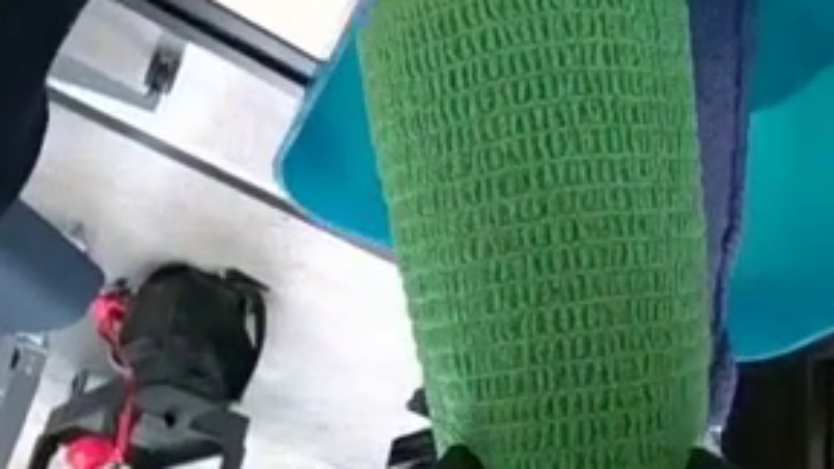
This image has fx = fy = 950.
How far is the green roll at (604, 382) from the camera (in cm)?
10.4
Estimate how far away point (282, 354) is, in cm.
271.6
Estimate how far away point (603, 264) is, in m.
0.100
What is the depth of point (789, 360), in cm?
33.5
